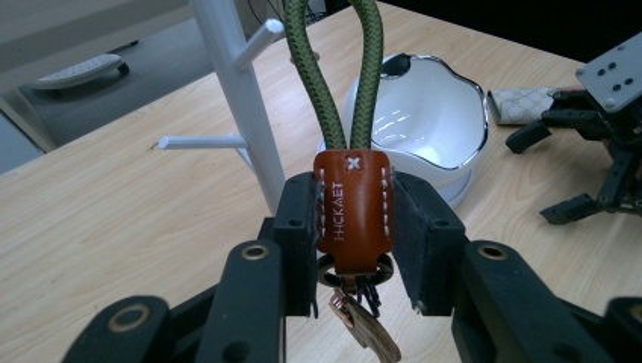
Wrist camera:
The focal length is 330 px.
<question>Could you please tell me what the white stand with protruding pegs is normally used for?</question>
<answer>It is normally used for hanging things up.</answer>
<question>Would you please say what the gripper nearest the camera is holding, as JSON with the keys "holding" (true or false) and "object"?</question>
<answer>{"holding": true, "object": "keychain with a brown leather piece and a green cord loop"}</answer>
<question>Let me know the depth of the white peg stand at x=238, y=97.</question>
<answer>18.3 cm</answer>
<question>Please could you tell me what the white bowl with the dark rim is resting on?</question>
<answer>The white bowl is on the light wooden table.</answer>
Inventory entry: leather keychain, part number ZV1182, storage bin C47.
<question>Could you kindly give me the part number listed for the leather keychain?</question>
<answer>Part number ZV1182</answer>
